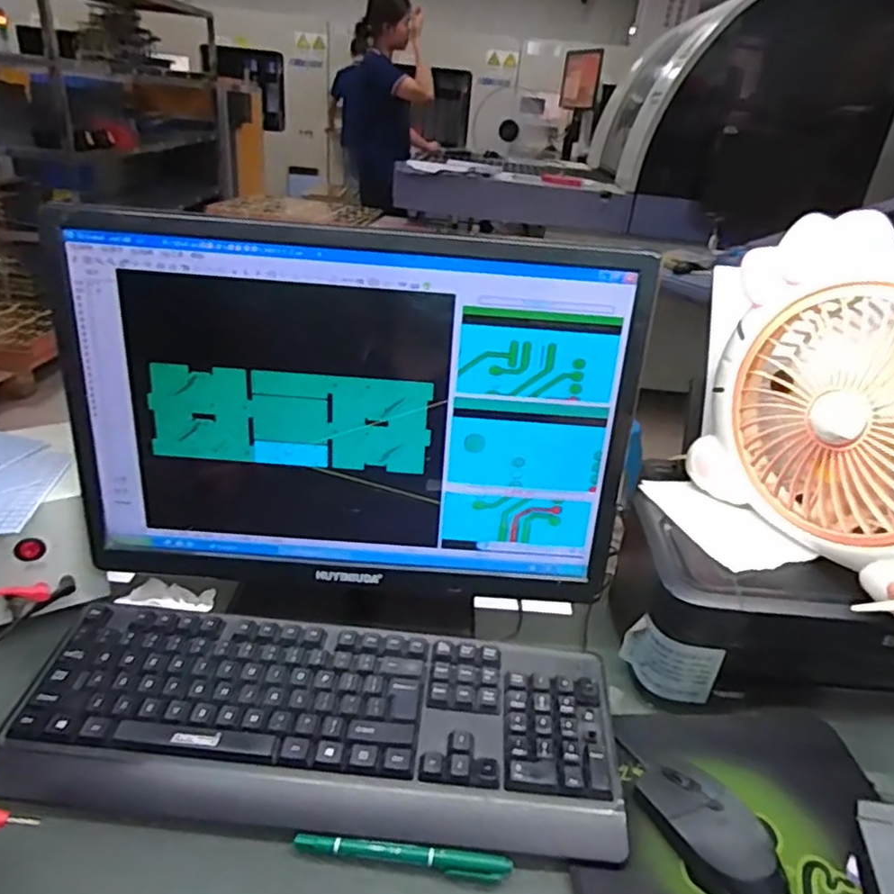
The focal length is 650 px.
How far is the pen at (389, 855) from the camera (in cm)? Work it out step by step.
Edge pixels: (292, 841), (512, 872)
Physical size across the view: about 14.3 cm
Size in pixels = sqrt((512 - 292)^2 + (872 - 841)^2) = 222 px
Distance = focal length * physical size / size in pixels = 650 * 14.3 / 222 = 41.9 cm
